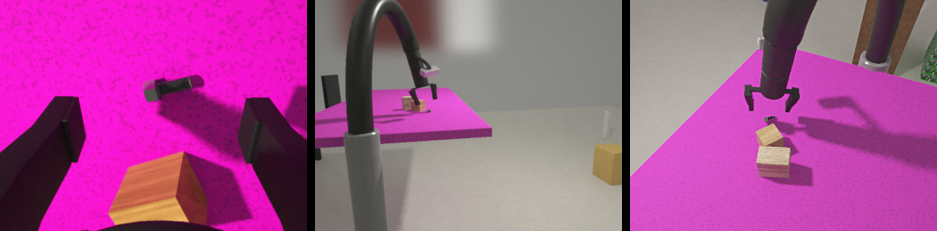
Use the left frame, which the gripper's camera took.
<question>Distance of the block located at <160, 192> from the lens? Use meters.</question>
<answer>0.160 m</answer>
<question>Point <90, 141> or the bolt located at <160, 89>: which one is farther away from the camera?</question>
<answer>Point <90, 141></answer>
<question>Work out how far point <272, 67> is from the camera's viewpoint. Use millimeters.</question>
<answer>152 mm</answer>
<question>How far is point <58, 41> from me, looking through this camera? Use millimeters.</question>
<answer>171 mm</answer>
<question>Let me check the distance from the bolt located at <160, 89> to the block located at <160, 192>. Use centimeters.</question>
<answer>6.0 cm</answer>
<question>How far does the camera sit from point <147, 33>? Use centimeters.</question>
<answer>15.7 cm</answer>
